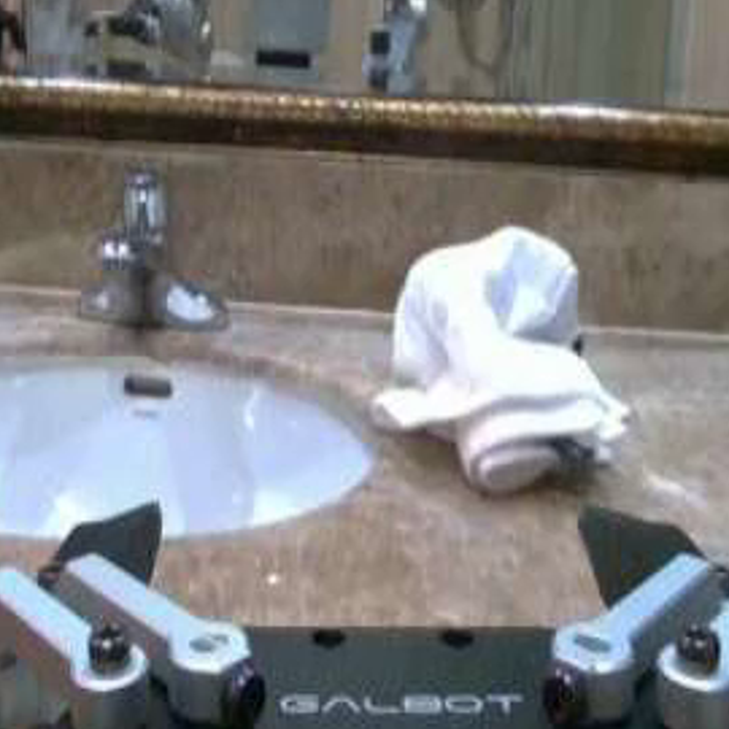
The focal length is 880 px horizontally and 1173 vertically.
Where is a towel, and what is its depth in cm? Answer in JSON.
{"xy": [495, 363], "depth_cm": 61.8}
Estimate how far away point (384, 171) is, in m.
0.916
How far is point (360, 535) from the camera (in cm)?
53.7
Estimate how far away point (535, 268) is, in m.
0.687
